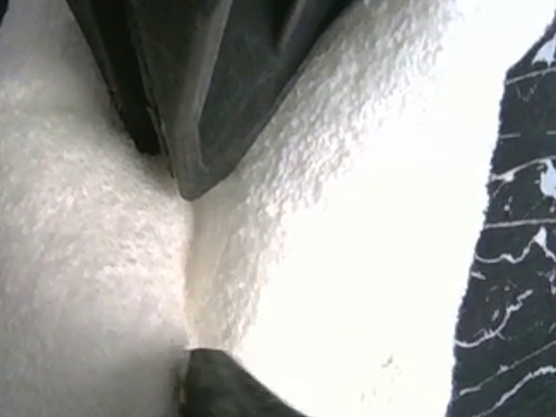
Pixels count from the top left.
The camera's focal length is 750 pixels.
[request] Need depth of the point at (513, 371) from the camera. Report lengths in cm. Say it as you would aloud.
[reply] twenty-seven centimetres
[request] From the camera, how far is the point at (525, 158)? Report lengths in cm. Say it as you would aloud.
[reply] twenty-six centimetres
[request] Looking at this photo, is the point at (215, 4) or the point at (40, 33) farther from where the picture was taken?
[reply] the point at (40, 33)
